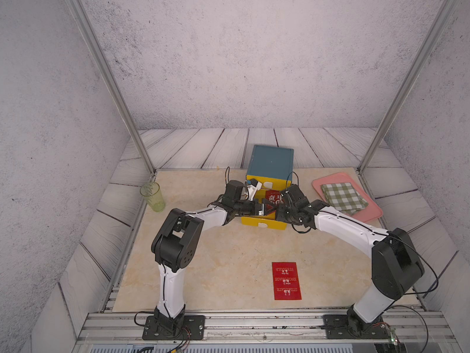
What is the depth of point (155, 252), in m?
0.545
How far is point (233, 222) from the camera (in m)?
1.017
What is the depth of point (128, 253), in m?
0.949
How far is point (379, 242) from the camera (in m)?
0.477
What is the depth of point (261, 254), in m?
0.919
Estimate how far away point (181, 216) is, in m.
0.585
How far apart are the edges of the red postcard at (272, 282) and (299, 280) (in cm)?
10.3
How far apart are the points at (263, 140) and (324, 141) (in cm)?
32.1
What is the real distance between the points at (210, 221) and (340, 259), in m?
0.587
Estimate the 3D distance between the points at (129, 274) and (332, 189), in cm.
98.6
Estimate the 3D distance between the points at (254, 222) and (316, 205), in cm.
30.3
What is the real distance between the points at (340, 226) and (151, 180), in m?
1.040
